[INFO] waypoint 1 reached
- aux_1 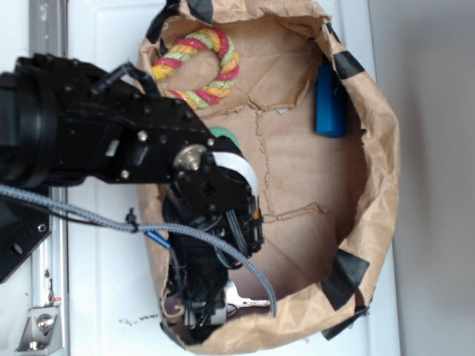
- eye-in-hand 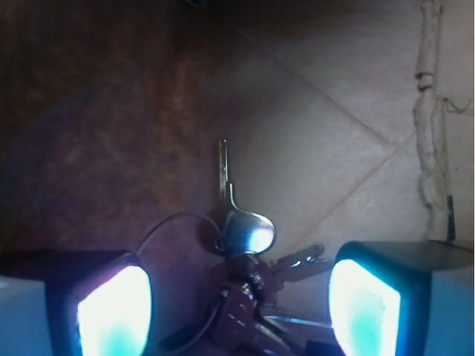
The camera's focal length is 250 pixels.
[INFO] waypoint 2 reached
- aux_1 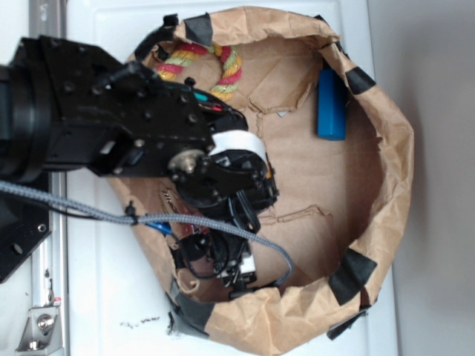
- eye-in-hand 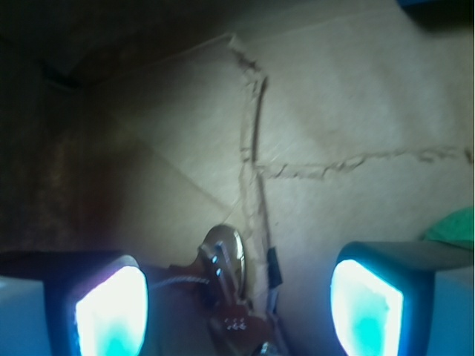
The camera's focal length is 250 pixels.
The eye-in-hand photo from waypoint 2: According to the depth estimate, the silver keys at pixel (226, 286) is 3.6 inches from the camera.
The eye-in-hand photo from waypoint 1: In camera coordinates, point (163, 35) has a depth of 4.0 inches.
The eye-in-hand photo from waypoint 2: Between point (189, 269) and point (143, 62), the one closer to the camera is point (189, 269).
